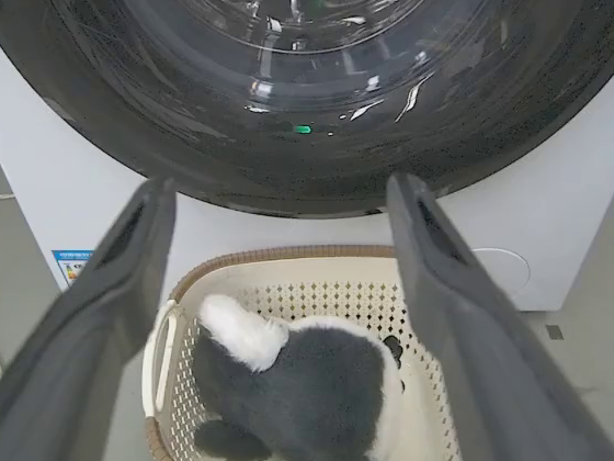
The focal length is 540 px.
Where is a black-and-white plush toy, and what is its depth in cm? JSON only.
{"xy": [297, 379], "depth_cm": 49.7}
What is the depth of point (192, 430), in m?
0.545
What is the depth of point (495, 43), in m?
0.399
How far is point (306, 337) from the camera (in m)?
0.524
